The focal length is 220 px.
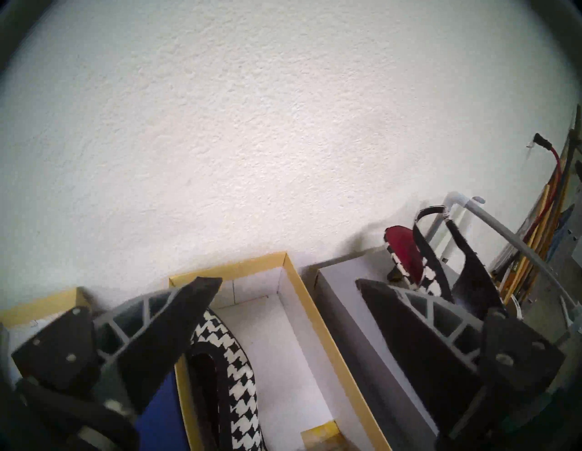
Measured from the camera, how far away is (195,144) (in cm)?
17.6

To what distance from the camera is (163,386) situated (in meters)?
0.169

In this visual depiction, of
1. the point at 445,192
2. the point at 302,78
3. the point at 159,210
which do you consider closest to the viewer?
the point at 302,78

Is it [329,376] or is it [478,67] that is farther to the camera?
[478,67]

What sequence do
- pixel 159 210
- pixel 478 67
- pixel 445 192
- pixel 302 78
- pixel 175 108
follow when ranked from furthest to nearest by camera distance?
pixel 445 192, pixel 478 67, pixel 159 210, pixel 302 78, pixel 175 108

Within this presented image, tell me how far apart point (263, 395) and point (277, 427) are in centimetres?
3.9

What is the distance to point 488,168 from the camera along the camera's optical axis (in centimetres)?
41.2

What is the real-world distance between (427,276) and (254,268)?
0.192m

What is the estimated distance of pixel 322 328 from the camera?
0.219 meters

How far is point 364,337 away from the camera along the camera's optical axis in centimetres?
20.3

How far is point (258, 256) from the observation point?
28.8 centimetres

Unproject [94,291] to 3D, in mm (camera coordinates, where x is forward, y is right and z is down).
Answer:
(218, -223, 77)

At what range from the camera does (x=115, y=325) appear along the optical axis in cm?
6.0

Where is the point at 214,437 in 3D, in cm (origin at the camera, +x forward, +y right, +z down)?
(17.4, -7.2, 20.5)

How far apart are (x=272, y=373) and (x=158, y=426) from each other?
0.483ft

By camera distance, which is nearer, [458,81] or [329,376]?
[329,376]

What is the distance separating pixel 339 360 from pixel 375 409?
7.3 centimetres

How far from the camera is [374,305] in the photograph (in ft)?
0.309

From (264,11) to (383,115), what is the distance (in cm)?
15.9

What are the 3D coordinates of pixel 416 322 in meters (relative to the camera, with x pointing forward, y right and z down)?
(0.069, 0.043, 0.033)

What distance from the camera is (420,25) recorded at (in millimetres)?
177

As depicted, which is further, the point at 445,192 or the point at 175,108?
the point at 445,192

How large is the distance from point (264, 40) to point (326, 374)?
316 millimetres
